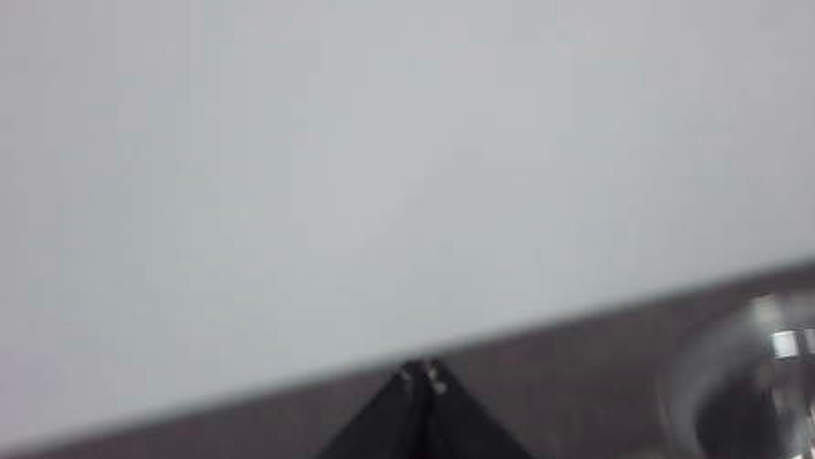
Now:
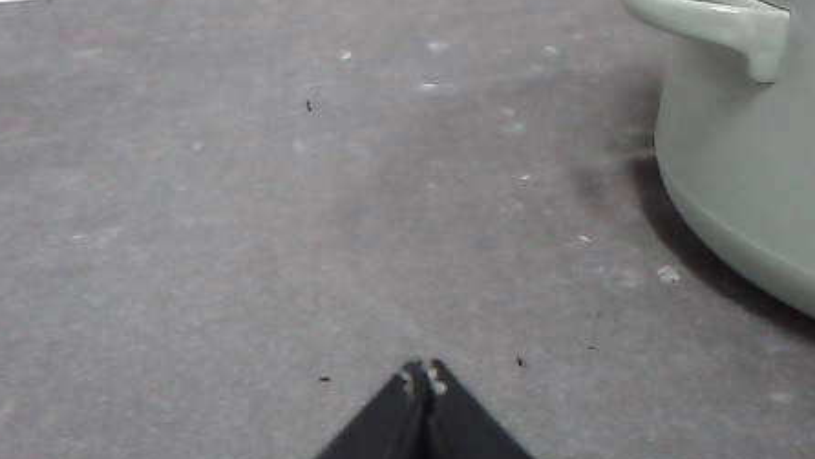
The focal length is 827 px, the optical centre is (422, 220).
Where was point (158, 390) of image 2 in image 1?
out of view
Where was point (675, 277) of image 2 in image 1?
out of view
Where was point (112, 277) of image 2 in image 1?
out of view
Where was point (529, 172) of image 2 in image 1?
out of view
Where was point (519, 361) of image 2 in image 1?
out of view
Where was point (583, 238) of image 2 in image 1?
out of view
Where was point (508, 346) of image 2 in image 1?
out of view
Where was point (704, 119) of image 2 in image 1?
out of view
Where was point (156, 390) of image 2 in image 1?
out of view
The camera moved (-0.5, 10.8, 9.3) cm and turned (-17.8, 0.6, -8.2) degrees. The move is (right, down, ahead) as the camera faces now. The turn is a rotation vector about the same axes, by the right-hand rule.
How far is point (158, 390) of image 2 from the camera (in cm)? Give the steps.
Same point in image 1: out of view, so can't triangulate
Depth by eye ≈ 30.5 cm
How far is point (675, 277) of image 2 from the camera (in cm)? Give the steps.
Same point in image 1: out of view, so can't triangulate
Depth by eye ≈ 34.9 cm
